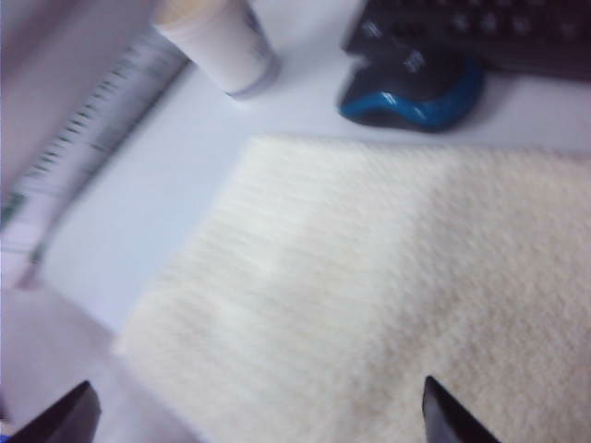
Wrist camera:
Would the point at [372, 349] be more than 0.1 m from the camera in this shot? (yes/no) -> yes
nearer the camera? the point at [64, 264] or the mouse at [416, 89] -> the mouse at [416, 89]
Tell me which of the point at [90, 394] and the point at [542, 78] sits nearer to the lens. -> the point at [90, 394]
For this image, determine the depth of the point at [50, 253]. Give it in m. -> approximately 0.417 m
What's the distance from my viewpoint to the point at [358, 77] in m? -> approximately 0.296 m
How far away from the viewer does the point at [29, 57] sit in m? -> approximately 0.470 m
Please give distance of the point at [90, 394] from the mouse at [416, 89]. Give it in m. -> approximately 0.228 m
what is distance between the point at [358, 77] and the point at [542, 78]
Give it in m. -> approximately 0.114 m
